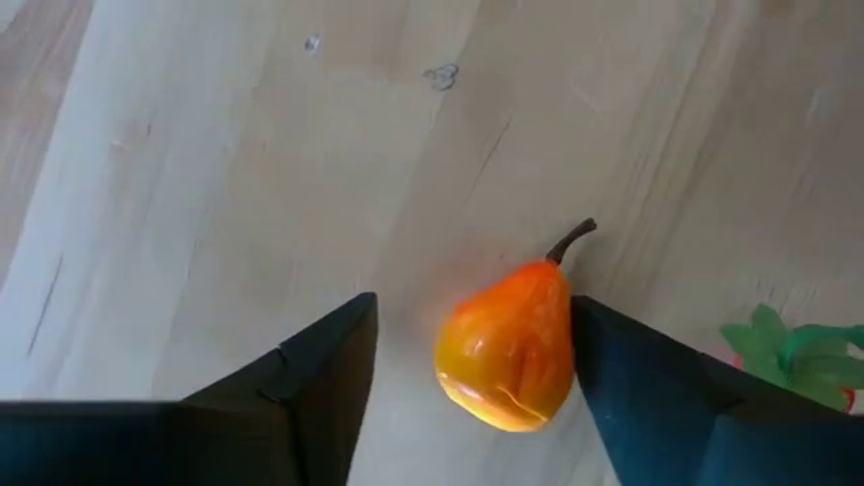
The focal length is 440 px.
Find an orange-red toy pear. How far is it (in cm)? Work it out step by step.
Location: (505, 348)
Edges: (455, 310), (568, 328)
Size in the image = sqrt((568 - 455)**2 + (328 - 310)**2) = 114 px
Actual size ~ 2.4 cm
Distance = focal length * actual size / size in the image = 440 * 2.4 / 114 = 9.3 cm
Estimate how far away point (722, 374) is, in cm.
6.7
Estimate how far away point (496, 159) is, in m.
0.11
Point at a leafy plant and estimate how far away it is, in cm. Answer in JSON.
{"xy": [799, 358], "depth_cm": 9.9}
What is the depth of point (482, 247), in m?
0.11
